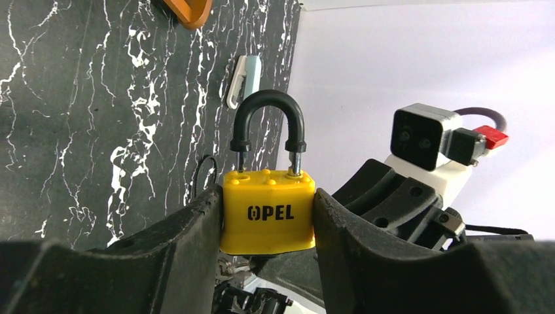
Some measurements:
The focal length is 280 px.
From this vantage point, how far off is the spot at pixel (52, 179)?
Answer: Somewhere near 251 millimeters.
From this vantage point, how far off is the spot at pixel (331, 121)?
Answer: Somewhere near 811 millimeters.
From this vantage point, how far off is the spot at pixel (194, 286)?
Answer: Somewhere near 87 millimeters.
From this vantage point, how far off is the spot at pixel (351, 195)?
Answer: Somewhere near 200 millimeters.
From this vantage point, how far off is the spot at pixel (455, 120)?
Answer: Somewhere near 198 millimeters.
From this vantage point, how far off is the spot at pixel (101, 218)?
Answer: Somewhere near 304 millimeters.
